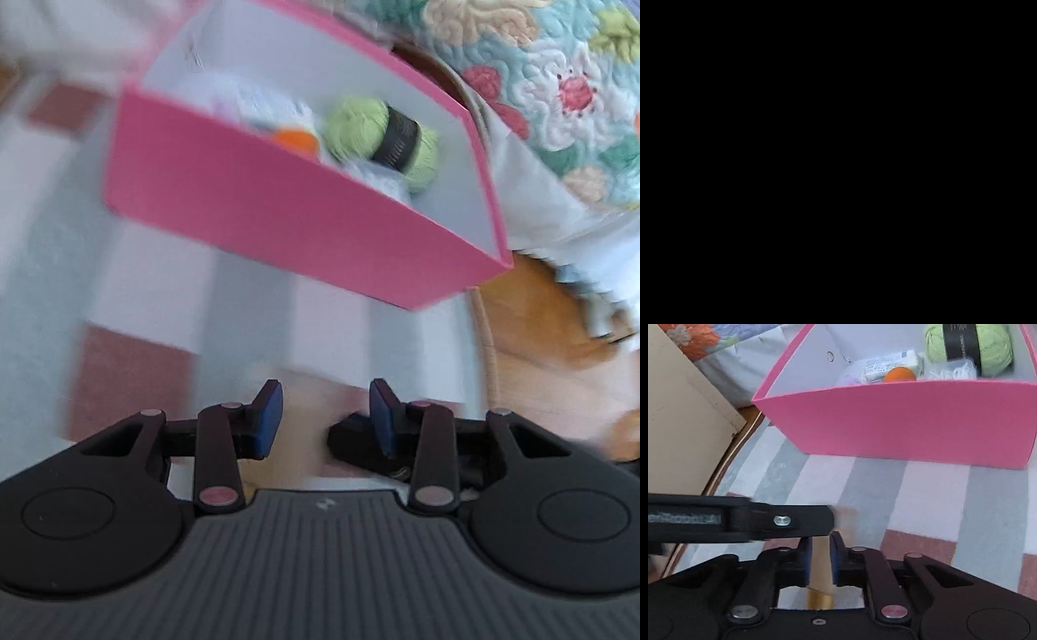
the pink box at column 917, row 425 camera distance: 0.208 meters
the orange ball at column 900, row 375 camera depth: 0.289 meters
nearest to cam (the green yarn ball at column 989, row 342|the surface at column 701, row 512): The surface at column 701, row 512
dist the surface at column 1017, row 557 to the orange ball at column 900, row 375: 0.239 meters
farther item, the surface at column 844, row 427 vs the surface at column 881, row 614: The surface at column 844, row 427
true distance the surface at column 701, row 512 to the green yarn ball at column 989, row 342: 0.308 meters
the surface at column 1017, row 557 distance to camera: 0.168 meters
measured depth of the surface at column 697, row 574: 0.073 meters
